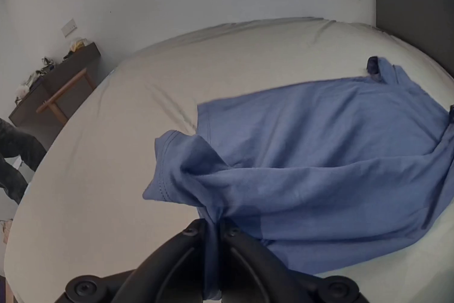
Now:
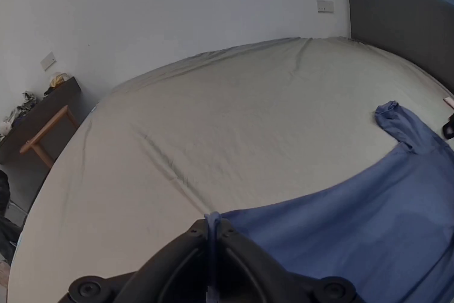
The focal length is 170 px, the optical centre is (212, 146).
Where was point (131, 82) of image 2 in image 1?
[150, 48]
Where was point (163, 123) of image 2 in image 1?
[177, 78]
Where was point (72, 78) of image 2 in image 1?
[92, 44]
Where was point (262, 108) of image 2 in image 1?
[275, 69]
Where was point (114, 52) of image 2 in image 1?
[135, 19]
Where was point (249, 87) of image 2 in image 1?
[265, 53]
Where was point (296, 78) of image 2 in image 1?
[312, 50]
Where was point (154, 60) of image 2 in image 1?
[175, 28]
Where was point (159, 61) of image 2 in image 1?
[179, 29]
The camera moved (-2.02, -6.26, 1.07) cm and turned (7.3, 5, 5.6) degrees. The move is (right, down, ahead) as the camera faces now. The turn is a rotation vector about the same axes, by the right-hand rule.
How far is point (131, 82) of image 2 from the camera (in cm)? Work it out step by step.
Match in image 1: (150, 48)
Lens distortion: too large to triangulate
Depth by eye: about 102.0 cm
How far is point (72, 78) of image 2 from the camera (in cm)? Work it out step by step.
Match in image 1: (92, 44)
Lens distortion: too large to triangulate
Depth by eye: about 96.8 cm
